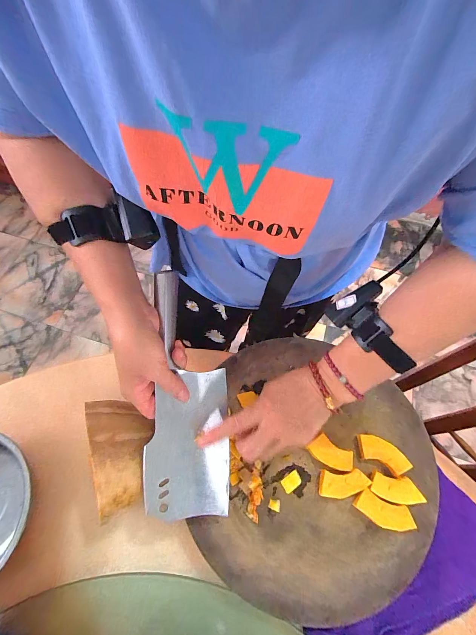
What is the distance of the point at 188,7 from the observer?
129mm

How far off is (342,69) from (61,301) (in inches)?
61.01

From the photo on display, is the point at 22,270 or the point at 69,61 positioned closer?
the point at 69,61

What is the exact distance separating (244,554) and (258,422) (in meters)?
0.183

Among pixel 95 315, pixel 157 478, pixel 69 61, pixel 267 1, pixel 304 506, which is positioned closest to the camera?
pixel 267 1

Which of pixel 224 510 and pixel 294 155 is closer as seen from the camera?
pixel 294 155

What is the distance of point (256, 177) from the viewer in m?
0.196

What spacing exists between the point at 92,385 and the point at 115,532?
22.1 centimetres

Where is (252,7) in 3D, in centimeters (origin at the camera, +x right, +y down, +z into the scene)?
(0.6, -13.8, 12.6)

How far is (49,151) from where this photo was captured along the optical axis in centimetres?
27.1

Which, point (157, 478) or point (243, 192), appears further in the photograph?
point (157, 478)

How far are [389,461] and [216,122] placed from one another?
439mm

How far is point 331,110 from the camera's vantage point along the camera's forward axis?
6.17 inches

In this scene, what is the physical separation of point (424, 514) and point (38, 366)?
1.437 m

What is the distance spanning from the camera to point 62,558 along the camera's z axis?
1.258ft

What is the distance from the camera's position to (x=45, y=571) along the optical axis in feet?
1.226

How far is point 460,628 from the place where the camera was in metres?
0.363

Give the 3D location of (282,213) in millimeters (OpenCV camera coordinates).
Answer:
(34, -79, 216)

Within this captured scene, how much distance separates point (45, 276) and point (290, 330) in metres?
1.403

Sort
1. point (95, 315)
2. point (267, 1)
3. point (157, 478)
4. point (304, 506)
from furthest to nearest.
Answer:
point (95, 315) > point (304, 506) > point (157, 478) > point (267, 1)

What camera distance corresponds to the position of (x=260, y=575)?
1.143ft

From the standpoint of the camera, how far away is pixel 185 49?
141 millimetres

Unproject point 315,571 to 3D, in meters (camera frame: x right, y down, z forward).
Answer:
(0.095, 0.314, 0.351)
